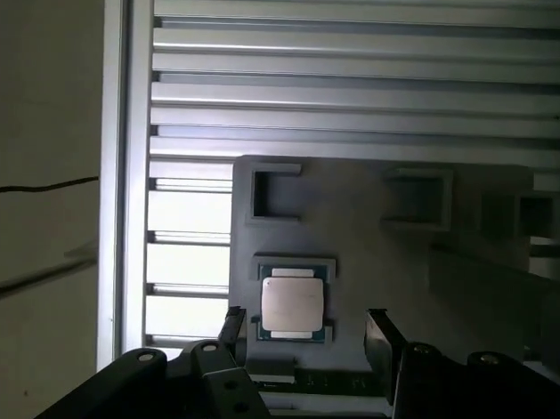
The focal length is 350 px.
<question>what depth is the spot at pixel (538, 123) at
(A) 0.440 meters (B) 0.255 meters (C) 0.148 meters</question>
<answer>B</answer>
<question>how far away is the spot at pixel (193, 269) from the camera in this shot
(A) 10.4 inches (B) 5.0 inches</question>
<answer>A</answer>
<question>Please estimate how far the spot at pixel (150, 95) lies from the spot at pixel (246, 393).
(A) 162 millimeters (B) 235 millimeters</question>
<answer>B</answer>
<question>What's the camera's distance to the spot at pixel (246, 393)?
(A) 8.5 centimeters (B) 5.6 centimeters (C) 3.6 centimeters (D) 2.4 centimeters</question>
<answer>A</answer>
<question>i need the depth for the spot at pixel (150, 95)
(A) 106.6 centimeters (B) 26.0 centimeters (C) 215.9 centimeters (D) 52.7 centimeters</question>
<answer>B</answer>
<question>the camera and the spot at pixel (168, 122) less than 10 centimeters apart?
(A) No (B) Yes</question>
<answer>A</answer>
